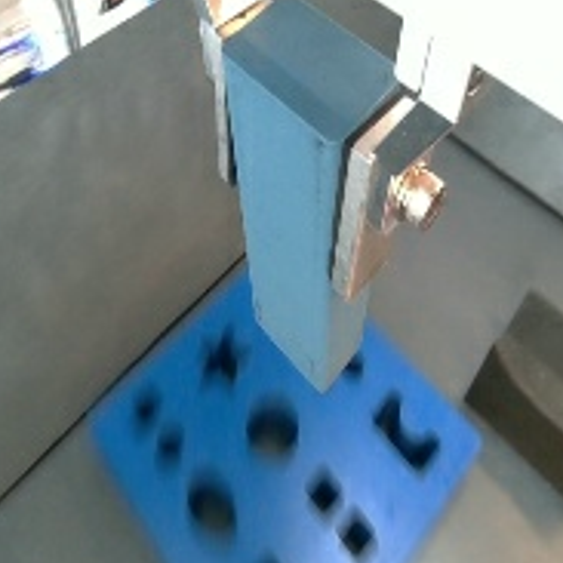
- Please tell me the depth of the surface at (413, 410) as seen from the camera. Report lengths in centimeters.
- Somewhere near 39.8 centimeters.
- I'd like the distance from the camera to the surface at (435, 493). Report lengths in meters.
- Maybe 0.367 meters.
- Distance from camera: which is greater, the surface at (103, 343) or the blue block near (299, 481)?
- The surface at (103, 343) lies farther out.
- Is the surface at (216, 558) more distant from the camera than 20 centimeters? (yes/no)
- yes
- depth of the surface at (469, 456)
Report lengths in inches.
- Estimated at 15.0 inches.
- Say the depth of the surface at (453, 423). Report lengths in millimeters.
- 393 millimeters or so.
